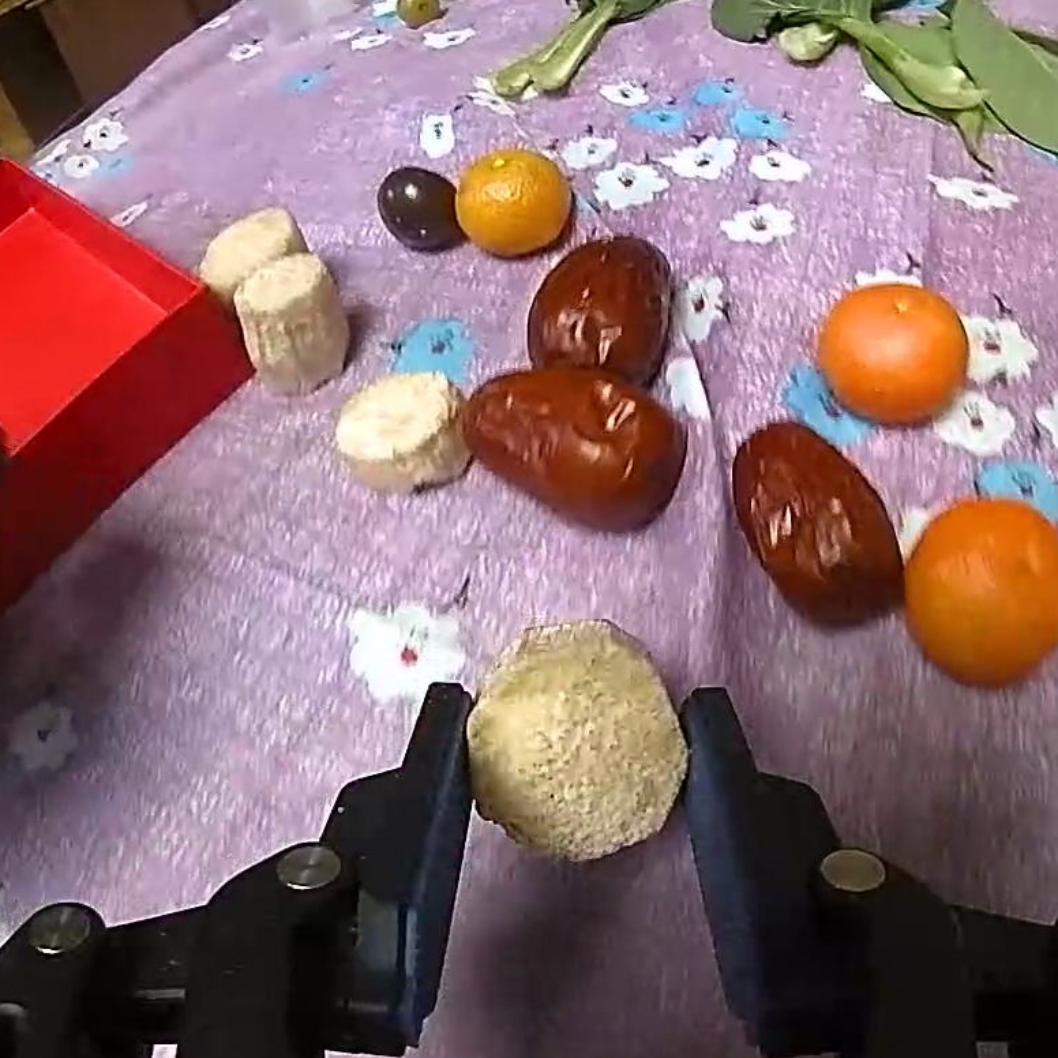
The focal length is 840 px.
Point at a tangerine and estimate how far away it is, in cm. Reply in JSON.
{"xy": [516, 199], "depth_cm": 22.5}
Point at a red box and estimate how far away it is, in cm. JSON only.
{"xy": [17, 303], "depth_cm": 28.7}
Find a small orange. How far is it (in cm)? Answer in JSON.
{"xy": [993, 586], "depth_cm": 12.7}
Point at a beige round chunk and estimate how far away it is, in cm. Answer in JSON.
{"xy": [266, 236], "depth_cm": 22.6}
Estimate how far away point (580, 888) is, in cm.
13.2
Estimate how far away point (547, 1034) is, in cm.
11.7
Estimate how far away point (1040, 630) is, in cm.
12.4
